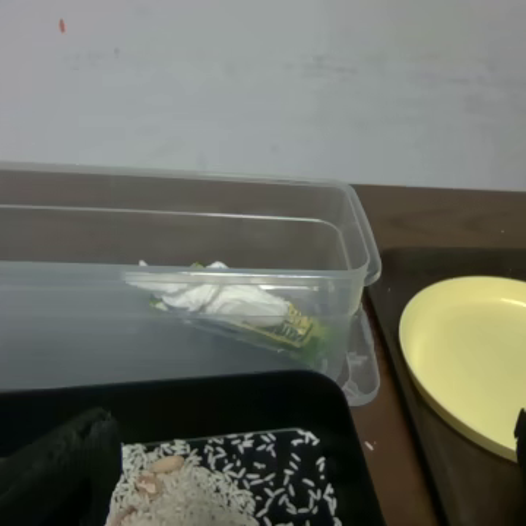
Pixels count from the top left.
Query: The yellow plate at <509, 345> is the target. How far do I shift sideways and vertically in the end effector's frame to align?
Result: right: 14.7 cm; down: 14.4 cm
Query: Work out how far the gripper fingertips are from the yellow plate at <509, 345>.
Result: 30.7 cm
